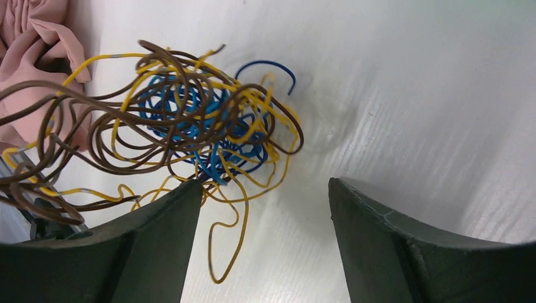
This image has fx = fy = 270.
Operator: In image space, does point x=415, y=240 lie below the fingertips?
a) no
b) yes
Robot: b
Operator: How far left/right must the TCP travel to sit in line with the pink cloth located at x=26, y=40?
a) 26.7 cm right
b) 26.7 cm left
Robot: b
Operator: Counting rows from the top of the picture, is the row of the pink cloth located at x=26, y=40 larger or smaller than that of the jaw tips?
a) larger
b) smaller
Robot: b
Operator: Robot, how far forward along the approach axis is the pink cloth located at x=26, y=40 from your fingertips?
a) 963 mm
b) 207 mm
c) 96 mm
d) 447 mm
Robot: b
